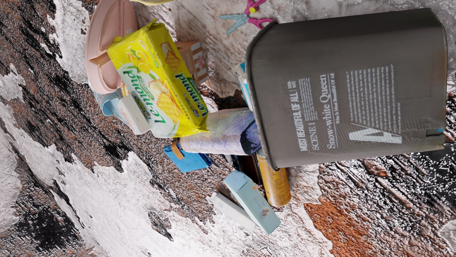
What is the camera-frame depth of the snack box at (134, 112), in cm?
74.6
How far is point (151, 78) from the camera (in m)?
0.63
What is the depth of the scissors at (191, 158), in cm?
95.3
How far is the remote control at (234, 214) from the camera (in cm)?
97.1
